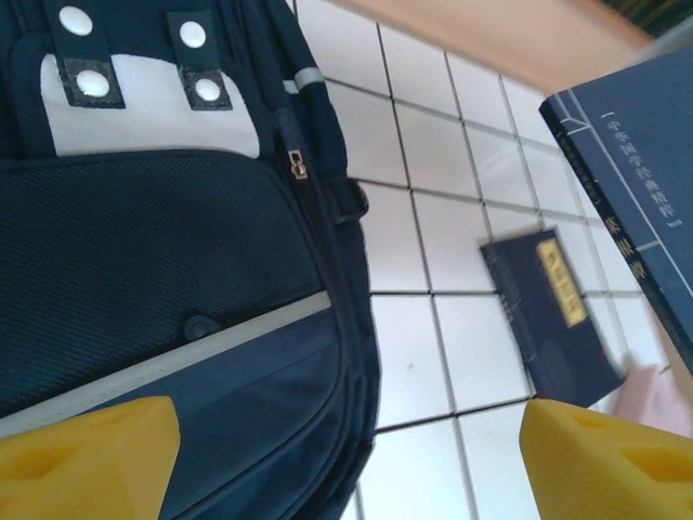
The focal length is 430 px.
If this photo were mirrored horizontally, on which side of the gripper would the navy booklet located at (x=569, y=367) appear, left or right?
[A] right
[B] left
[B] left

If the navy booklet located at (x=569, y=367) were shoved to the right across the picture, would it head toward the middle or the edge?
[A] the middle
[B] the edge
[B] the edge

